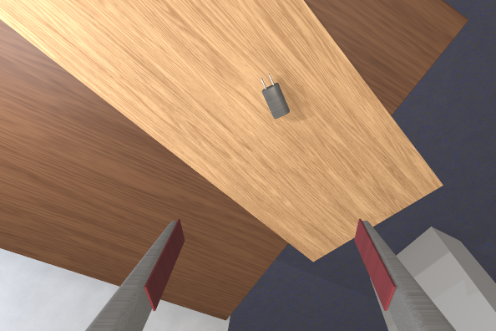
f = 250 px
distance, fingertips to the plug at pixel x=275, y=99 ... 11.5 inches.
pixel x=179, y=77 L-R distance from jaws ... 5.4 inches left.
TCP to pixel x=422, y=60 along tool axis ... 11.9 inches.
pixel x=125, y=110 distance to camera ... 16.2 inches.
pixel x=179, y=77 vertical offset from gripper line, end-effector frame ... 1.3 inches up.
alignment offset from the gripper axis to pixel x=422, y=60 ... 8.6 inches right and 2.2 inches up.
